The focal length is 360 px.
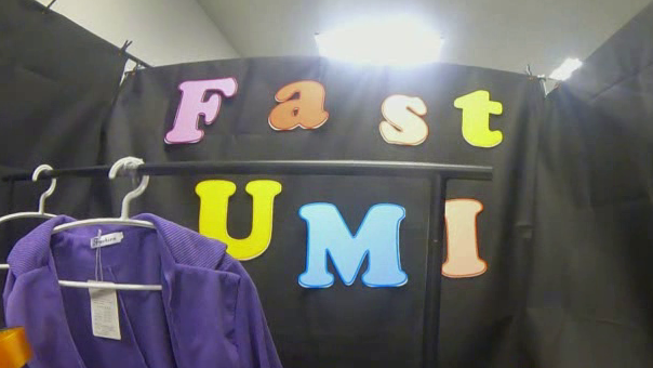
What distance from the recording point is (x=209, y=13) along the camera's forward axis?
7.657 feet

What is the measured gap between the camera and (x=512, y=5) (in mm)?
1903

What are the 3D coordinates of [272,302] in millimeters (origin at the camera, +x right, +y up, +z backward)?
(-169, -373, -937)

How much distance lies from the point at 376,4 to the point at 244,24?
3.497 feet

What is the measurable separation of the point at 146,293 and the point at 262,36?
285.8cm

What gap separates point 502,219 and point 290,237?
637 mm

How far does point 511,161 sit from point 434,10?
1833 mm

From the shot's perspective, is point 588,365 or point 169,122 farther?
point 169,122

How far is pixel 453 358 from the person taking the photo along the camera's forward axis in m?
0.852

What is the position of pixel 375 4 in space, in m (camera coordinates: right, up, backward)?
(0.254, 1.495, -2.225)

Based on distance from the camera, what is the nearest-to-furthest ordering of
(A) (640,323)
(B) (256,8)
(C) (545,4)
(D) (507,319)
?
(A) (640,323) → (D) (507,319) → (C) (545,4) → (B) (256,8)

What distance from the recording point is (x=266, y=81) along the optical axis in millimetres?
1127

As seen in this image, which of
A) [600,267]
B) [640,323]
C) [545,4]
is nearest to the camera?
[640,323]

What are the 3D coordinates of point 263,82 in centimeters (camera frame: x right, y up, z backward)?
(-23.0, 38.5, -112.6)

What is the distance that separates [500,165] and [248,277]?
2.891ft

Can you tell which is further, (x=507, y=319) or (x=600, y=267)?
(x=507, y=319)

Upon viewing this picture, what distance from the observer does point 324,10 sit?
2340mm

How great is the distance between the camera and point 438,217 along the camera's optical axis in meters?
0.315

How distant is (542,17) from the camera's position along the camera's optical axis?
1.921 meters

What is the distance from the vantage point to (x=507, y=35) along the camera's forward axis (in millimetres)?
2252

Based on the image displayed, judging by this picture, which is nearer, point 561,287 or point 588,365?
point 588,365

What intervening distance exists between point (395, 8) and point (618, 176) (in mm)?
2218

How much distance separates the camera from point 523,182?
951 mm
